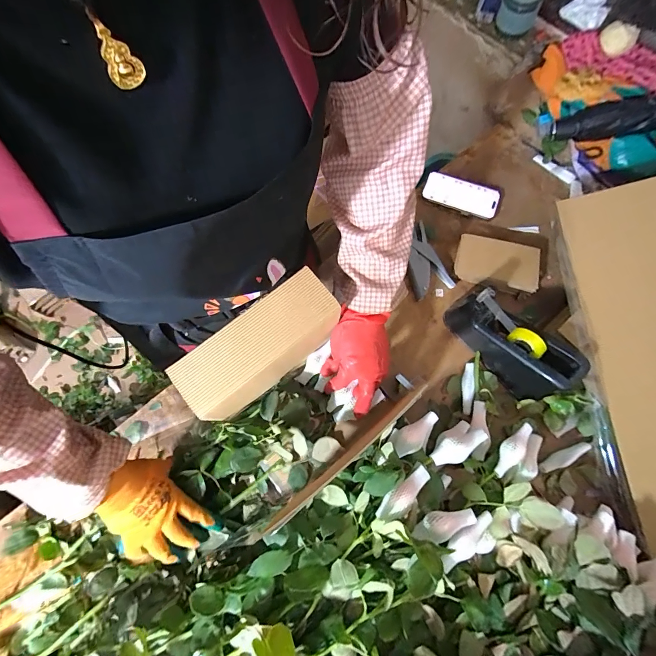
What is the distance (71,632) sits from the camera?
1.530 ft

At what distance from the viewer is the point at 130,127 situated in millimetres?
184

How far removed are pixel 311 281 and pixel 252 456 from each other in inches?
10.92

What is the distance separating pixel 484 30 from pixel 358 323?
0.773 metres

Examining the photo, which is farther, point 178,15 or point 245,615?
point 245,615

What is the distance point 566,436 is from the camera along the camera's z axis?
54.5cm

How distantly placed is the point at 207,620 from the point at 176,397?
1.017 ft

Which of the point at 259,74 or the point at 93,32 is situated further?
the point at 259,74

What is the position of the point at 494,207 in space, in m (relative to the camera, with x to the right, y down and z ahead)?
(0.319, -0.231, 0.641)

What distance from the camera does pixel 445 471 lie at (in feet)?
1.539

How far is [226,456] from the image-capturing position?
485mm

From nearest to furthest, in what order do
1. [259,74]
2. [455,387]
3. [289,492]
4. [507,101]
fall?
1. [259,74]
2. [289,492]
3. [455,387]
4. [507,101]

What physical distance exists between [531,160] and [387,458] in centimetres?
65.1

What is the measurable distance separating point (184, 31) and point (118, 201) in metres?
0.096

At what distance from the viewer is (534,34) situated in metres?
0.710

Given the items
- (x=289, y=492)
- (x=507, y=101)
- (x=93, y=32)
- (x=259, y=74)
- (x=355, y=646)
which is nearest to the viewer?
(x=93, y=32)

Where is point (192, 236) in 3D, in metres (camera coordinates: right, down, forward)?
(-0.086, -0.058, 0.213)

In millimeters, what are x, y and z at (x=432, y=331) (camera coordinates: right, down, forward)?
(186, 7, 595)

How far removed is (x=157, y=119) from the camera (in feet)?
0.619

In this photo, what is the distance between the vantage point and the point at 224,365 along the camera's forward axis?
39.9cm

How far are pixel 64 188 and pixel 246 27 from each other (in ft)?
0.439

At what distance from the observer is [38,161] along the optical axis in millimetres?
165

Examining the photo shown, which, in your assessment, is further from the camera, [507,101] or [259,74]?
[507,101]
